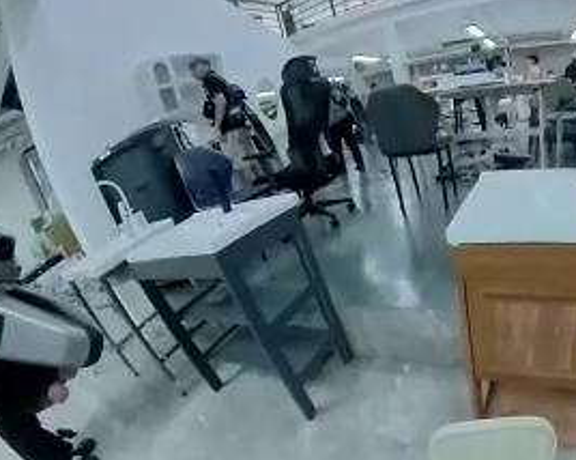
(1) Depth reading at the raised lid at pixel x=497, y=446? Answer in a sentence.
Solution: The depth of the raised lid at pixel x=497, y=446 is 0.30 metres.
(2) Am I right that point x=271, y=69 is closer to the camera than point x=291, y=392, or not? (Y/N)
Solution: N
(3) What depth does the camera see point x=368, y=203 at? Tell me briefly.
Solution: The distance from the camera to point x=368, y=203 is 2.75 metres.
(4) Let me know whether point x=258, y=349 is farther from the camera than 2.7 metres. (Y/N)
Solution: N
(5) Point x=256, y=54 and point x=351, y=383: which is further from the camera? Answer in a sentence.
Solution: As for point x=256, y=54 and point x=351, y=383, the farther away is point x=256, y=54.
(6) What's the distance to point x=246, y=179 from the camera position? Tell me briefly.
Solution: The scene depth at point x=246, y=179 is 2.66 metres.
